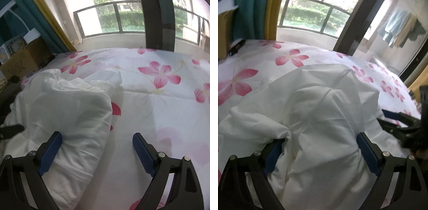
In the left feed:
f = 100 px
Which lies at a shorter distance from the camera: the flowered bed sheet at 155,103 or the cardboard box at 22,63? That would be the flowered bed sheet.
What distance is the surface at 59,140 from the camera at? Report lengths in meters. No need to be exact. The surface at 59,140 sits about 0.10 meters away.
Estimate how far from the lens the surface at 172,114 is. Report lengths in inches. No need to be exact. The camera is 5 inches from the surface at 172,114.
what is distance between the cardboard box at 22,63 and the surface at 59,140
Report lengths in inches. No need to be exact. About 16 inches apart.
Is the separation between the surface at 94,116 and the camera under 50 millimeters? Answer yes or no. No
